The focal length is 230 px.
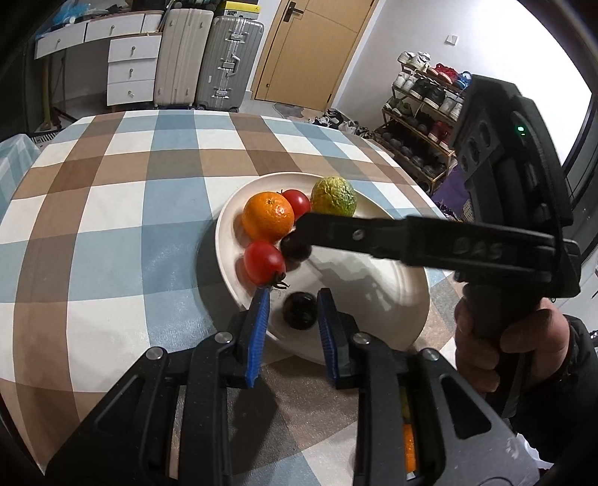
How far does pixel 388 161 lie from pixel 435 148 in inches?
50.09

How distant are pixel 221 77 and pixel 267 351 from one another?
159.6 cm

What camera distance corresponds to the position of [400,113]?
53.59 inches

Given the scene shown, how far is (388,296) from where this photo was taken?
0.645ft

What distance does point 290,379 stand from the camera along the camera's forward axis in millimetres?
126

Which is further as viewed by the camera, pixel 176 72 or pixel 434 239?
pixel 176 72

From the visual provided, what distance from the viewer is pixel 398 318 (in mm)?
177

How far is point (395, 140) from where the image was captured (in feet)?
4.763

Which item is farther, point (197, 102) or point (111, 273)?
point (197, 102)

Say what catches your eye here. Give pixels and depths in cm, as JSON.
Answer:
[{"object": "shoe rack", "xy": [422, 112], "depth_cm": 132.0}, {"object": "green-yellow fruit", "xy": [333, 196], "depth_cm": 20.7}, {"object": "cream plate", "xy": [392, 295], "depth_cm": 19.8}]

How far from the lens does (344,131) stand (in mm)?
1789

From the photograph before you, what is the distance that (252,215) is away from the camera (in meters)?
0.171

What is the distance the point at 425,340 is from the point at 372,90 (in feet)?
7.568

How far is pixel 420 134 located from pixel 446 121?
0.217 metres

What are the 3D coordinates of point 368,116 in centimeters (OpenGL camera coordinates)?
(72.9, 114.0, -194.7)

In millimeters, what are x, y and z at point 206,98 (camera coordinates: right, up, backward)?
(-585, 916, -1281)

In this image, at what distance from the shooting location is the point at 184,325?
12.7cm
